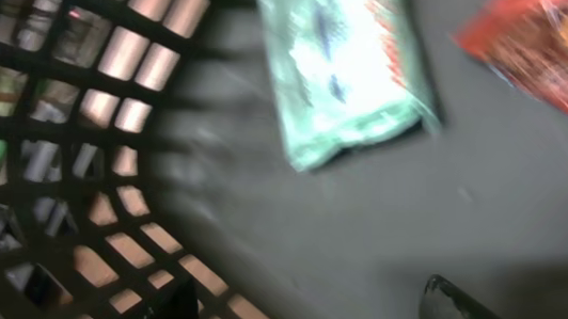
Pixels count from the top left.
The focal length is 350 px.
Query: does the red-orange packet @ (563, 45) fall within 310 millimeters of gripper tips
Result: Yes.
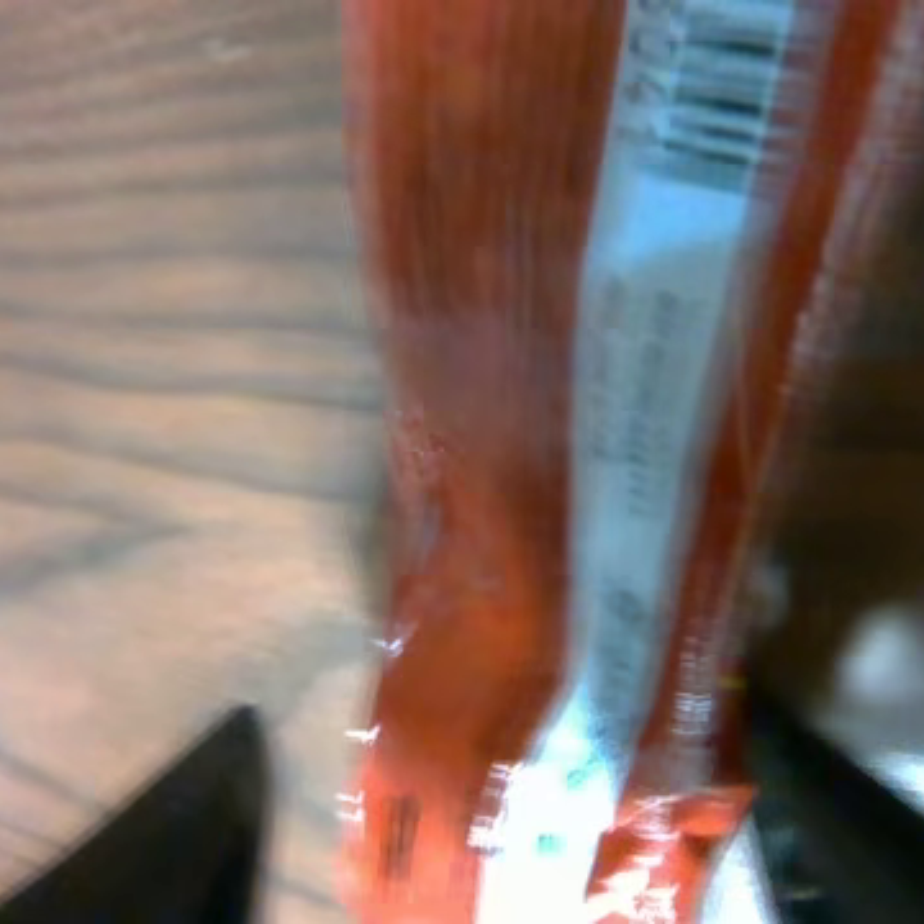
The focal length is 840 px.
Query: does the red-orange packet @ (627, 155) fall within 200 millimeters of gripper tips
Result: Yes.
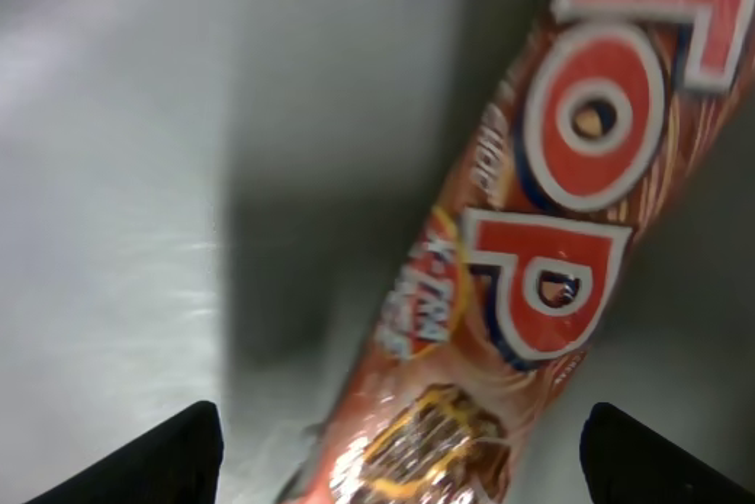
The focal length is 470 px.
Query: does the wrapper @ (632, 73) fall within 200 millimeters of gripper tips
Result: Yes.
